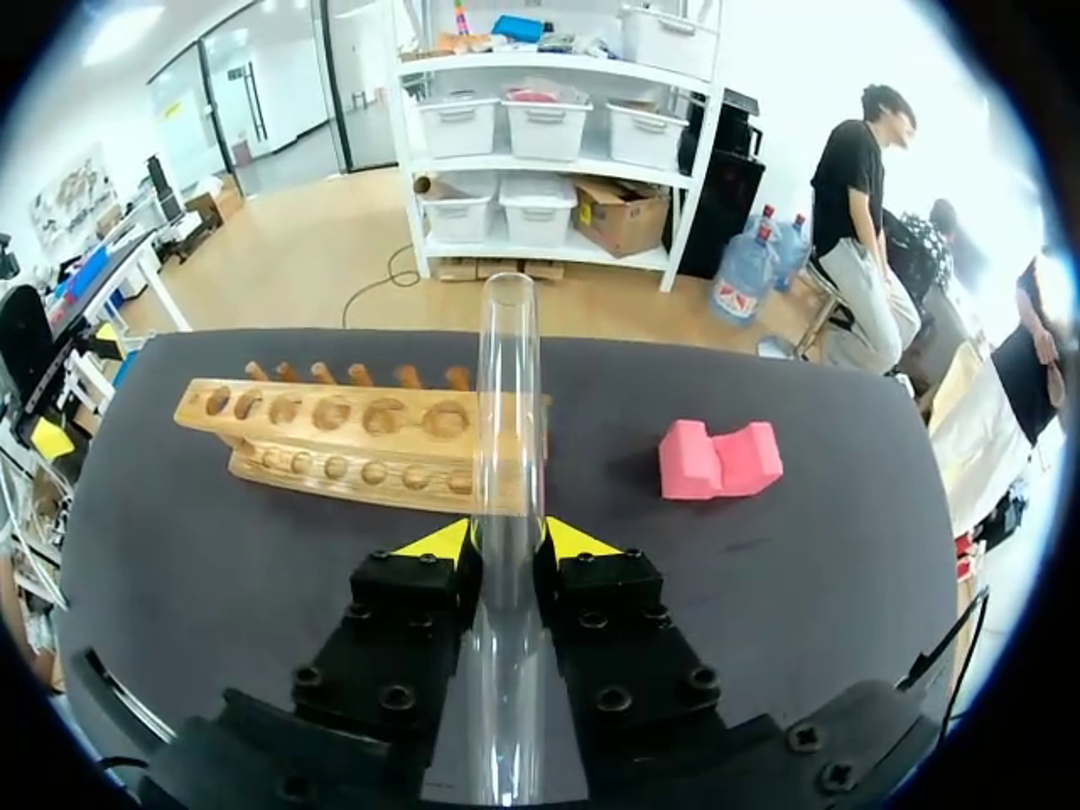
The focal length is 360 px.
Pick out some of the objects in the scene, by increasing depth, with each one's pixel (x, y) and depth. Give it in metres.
pink block: [689, 463], 0.198 m
pink block: [748, 458], 0.204 m
white plastic storage bin: [537, 129], 0.966 m
white plastic storage bin: [454, 125], 0.980 m
white plastic storage bin: [640, 137], 0.988 m
white storage shelf: [594, 157], 1.108 m
large blue water bottle: [746, 274], 1.222 m
cardboard box: [625, 218], 1.243 m
white plastic storage bin: [539, 208], 1.269 m
white plastic storage bin: [463, 216], 1.334 m
large blue water bottle: [793, 243], 1.339 m
white storage shelf: [496, 243], 1.443 m
cardboard box: [537, 269], 1.539 m
cardboard box: [486, 267], 1.567 m
cardboard box: [448, 269], 1.576 m

